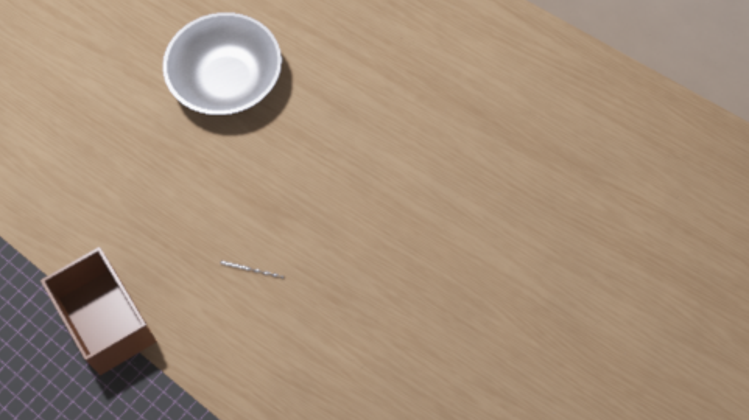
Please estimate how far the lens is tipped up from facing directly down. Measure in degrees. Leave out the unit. 24
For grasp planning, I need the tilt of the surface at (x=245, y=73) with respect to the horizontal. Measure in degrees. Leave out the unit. 0
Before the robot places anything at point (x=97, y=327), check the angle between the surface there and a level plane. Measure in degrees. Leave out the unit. 0
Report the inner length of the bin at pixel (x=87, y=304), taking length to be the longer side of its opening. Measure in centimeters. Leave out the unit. 8.7
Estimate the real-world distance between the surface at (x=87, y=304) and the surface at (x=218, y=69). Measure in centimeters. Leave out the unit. 28.6
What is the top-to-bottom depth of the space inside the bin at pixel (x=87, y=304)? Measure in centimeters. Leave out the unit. 4.9
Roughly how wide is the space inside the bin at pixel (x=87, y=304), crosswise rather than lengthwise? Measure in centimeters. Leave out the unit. 5.7
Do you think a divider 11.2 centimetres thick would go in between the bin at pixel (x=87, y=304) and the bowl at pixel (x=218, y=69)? Yes.
